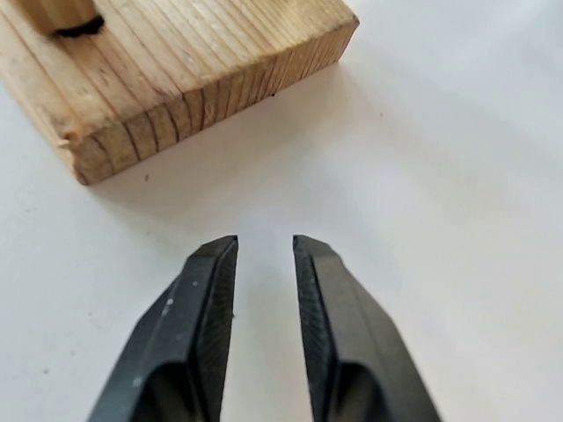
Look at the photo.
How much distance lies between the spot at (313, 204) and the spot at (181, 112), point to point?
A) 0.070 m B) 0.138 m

A

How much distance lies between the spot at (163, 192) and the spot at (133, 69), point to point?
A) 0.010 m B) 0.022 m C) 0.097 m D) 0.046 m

D

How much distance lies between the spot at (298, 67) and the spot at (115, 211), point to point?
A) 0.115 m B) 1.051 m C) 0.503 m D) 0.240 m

A

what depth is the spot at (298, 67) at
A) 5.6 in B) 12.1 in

A

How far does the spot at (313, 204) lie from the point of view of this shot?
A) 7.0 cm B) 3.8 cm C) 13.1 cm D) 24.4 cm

C

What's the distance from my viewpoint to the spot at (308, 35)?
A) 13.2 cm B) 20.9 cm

A

